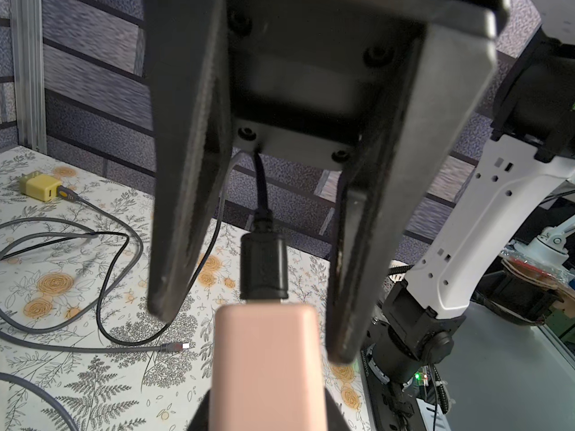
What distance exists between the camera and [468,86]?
7.6cm

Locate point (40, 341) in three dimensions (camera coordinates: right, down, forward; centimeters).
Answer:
(-26.6, 12.7, 30.0)

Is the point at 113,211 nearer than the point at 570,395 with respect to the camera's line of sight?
Yes

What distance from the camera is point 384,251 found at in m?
0.083

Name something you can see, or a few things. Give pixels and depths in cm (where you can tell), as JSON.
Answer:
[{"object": "black USB plug", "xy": [264, 265]}, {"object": "pink adapter", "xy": [268, 382], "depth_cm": 6.0}, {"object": "yellow adapter", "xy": [38, 189], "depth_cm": 46.3}]

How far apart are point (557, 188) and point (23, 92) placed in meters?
0.867

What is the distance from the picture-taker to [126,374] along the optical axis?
311 mm

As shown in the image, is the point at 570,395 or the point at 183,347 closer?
the point at 183,347

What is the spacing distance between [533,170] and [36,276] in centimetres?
56.1

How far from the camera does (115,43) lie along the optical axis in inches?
22.38

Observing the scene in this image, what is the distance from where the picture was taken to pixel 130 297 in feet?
1.288

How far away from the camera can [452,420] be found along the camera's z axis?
1.460 feet

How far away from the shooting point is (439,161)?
79 mm

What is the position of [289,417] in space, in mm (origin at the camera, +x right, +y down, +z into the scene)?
(0, 37, 58)

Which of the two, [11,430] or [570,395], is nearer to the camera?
[11,430]

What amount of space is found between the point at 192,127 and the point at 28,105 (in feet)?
2.476

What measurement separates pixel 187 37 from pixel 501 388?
0.697 m

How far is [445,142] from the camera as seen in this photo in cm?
7.8
